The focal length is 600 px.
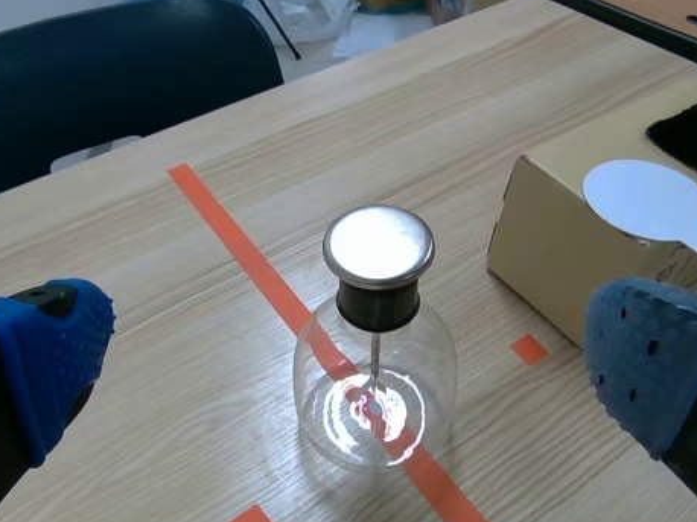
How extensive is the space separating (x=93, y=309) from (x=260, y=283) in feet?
1.16

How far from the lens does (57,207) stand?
1.665ft

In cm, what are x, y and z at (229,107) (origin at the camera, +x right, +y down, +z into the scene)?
(-12.3, -15.8, 61.2)

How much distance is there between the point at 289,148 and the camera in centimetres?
56.5

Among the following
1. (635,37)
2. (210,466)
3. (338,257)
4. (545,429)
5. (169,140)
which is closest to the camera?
(338,257)

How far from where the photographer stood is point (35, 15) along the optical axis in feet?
4.16

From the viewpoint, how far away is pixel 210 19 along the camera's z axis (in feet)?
2.06

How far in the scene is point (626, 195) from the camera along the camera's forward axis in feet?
1.19

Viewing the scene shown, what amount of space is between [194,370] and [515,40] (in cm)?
53.9

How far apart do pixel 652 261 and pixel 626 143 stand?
0.283 feet

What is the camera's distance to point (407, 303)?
10.89 inches

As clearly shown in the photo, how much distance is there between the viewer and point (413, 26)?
217.2 centimetres

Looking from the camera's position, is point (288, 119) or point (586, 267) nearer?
point (586, 267)

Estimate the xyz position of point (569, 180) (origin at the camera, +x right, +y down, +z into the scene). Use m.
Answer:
(0.133, -0.048, 0.372)

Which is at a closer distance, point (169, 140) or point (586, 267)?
point (586, 267)

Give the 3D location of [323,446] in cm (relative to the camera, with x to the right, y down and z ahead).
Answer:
(-1.5, 10.8, 34.4)

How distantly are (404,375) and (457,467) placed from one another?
9.1cm

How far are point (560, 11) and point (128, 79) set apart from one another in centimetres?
52.2

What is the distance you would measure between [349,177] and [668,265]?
261 mm

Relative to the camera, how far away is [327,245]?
267mm

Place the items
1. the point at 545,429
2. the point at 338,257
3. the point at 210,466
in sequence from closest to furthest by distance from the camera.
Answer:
1. the point at 338,257
2. the point at 210,466
3. the point at 545,429

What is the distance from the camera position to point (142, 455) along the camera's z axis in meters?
0.35

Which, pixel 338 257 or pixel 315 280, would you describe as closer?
pixel 338 257
